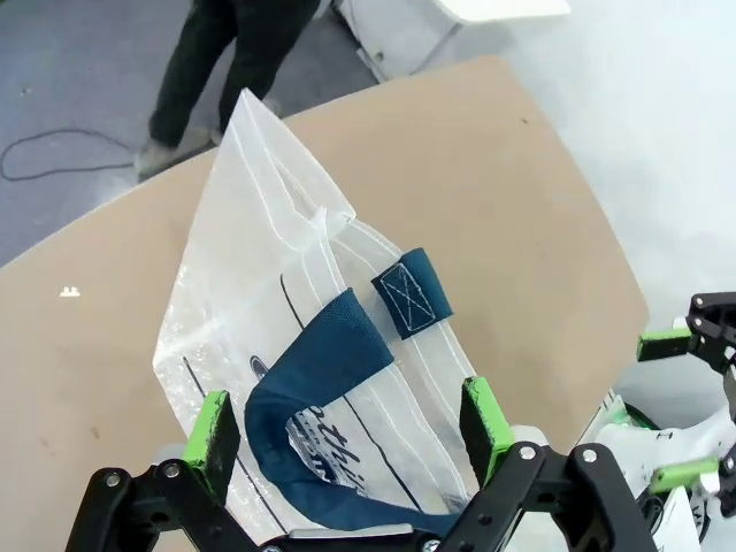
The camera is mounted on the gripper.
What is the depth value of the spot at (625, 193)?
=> About 112.8cm.
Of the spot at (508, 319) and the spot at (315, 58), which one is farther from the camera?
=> The spot at (315, 58).
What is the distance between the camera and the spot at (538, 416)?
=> About 53.2cm.
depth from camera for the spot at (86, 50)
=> About 124.0cm.
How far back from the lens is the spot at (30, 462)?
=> About 28.7cm.
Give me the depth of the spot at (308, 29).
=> About 170.1cm.
